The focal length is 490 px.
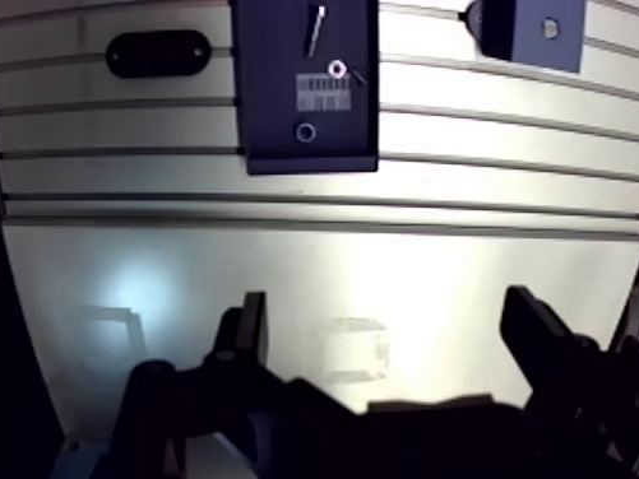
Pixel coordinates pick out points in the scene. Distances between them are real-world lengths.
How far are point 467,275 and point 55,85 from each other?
0.494 meters

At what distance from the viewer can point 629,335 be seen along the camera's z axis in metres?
0.573

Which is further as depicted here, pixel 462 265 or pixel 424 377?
pixel 424 377

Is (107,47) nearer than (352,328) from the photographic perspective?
Yes

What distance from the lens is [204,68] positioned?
0.440m

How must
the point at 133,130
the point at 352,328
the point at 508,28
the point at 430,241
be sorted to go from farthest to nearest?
the point at 352,328
the point at 430,241
the point at 133,130
the point at 508,28

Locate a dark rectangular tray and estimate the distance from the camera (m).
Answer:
(272,126), 0.461 m

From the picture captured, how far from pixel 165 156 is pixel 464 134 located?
307mm

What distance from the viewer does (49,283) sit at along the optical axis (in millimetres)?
513

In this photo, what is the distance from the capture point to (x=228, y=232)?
1.639 feet

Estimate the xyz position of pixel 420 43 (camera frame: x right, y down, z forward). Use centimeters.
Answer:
(9.9, -18.9, 44.1)

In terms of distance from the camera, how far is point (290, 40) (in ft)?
1.404

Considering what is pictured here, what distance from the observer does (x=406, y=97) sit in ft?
1.519

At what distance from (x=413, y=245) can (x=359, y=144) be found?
0.415ft

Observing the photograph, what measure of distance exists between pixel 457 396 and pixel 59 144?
58.1 cm

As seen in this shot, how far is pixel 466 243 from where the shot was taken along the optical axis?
0.523 metres

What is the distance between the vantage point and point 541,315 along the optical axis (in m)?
0.142

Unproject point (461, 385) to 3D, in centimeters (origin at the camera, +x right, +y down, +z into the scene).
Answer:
(18.9, 19.3, 61.1)
